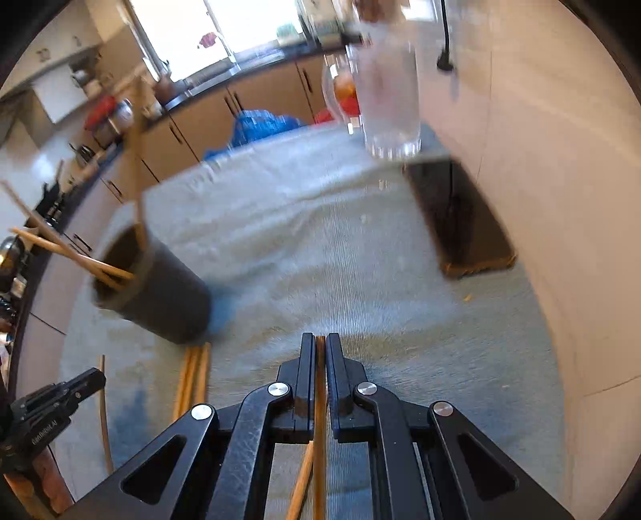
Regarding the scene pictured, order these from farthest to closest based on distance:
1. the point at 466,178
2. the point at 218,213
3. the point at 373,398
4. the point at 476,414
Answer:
the point at 218,213 → the point at 466,178 → the point at 476,414 → the point at 373,398

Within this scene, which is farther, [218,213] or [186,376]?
[218,213]

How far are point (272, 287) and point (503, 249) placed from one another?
0.220 metres

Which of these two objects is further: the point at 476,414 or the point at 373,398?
the point at 476,414

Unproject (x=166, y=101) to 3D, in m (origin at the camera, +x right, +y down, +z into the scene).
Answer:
(-0.991, -1.165, 1.095)

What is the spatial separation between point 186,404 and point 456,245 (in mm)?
281

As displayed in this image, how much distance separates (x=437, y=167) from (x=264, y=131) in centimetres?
55.0

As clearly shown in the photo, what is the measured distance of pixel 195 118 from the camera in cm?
102.8

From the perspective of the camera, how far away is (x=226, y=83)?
897 millimetres

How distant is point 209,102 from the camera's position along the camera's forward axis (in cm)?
96.8

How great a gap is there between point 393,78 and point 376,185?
0.439ft

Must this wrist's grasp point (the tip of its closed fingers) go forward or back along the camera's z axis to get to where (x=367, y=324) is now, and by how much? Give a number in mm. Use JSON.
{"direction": "forward", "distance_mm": 57}

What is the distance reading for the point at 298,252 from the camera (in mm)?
239

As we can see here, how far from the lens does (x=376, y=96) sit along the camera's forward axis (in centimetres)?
22.4

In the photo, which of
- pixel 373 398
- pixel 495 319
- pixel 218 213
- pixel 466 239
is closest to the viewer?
pixel 373 398

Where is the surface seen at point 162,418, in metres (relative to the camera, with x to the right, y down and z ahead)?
(-0.150, 0.139, 0.176)

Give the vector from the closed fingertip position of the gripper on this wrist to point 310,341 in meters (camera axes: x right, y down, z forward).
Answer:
(-0.004, -0.006, -0.017)

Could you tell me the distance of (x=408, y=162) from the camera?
27.1cm

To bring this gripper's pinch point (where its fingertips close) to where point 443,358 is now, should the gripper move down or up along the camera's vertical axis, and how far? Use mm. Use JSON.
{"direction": "down", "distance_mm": 24}

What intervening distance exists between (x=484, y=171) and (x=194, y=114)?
1.361 m

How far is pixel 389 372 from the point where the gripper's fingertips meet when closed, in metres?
0.070

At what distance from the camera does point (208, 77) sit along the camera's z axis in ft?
3.858

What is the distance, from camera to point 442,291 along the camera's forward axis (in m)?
0.183

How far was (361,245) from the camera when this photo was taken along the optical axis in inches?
8.91

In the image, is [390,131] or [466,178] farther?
[390,131]

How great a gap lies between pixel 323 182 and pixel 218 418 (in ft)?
0.910

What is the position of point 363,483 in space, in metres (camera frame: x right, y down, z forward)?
(0.033, 0.143, 0.123)
